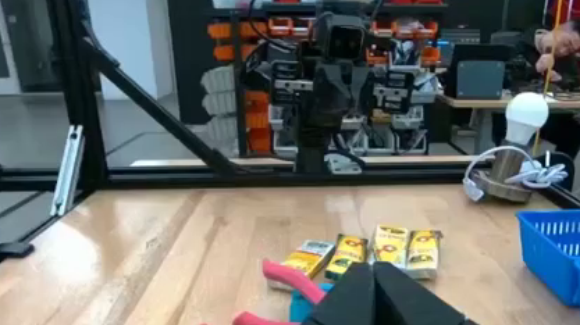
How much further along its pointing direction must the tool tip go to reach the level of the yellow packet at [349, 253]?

336 millimetres

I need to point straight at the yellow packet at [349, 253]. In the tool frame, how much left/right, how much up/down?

14 millimetres right, then 163 millimetres down

